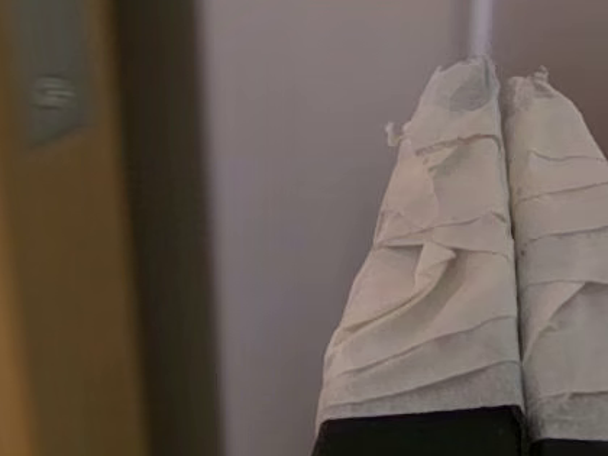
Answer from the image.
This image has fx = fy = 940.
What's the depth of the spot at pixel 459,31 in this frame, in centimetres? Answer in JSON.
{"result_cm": 29}
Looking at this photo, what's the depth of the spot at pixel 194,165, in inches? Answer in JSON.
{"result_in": 13}
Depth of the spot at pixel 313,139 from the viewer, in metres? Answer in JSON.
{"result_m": 0.32}
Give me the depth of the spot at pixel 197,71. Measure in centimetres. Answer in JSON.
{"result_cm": 33}
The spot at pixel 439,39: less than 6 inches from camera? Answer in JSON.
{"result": false}
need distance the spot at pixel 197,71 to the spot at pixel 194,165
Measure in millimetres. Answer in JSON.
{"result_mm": 34}
